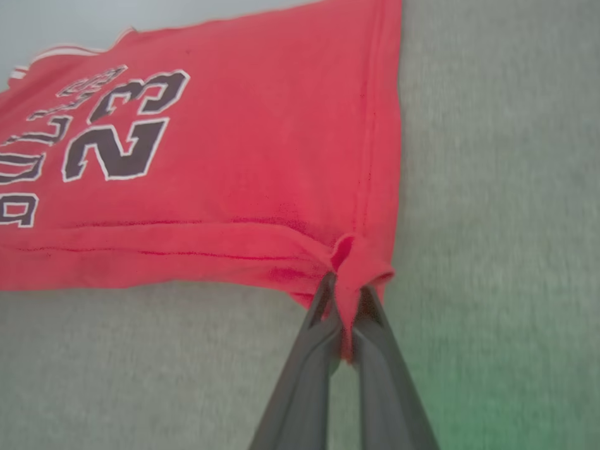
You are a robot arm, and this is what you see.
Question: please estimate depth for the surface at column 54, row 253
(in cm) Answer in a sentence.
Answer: The range from the camera to the surface at column 54, row 253 is 18.9cm.

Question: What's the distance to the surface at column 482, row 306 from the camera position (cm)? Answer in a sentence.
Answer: From where the picture was taken, the surface at column 482, row 306 is about 11.5cm away.

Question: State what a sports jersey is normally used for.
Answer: It is normally worn on the upper body to play a sport or support a team.

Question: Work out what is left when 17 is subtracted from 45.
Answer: 28

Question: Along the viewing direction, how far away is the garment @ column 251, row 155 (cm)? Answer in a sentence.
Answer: The garment @ column 251, row 155 sits 16.9cm from the camera.

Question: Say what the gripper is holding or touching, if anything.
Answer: A corner of the red fabric

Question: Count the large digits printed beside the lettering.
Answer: Two digits

